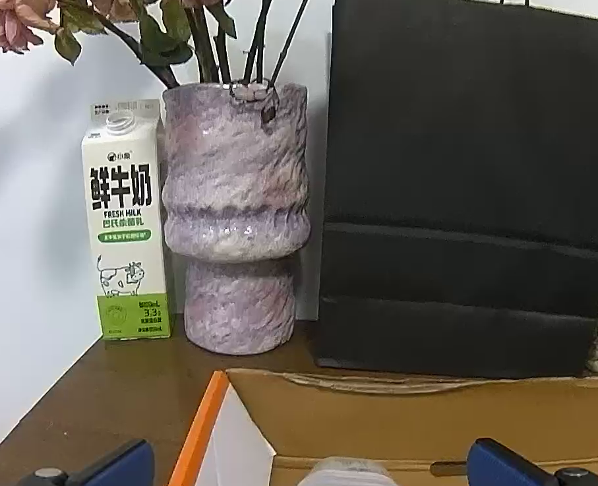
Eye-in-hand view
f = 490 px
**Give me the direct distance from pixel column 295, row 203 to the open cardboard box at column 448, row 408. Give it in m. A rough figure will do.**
Approx. 0.22 m.

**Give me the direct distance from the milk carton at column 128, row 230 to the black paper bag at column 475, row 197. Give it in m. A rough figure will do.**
Approx. 0.31 m.

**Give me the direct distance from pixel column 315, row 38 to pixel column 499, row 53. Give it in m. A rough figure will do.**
Approx. 0.19 m.

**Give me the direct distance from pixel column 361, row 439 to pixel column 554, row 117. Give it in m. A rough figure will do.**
Approx. 0.29 m.

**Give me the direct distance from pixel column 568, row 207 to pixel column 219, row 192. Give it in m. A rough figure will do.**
Approx. 0.29 m.

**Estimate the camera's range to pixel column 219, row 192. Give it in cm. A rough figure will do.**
Approx. 39 cm.

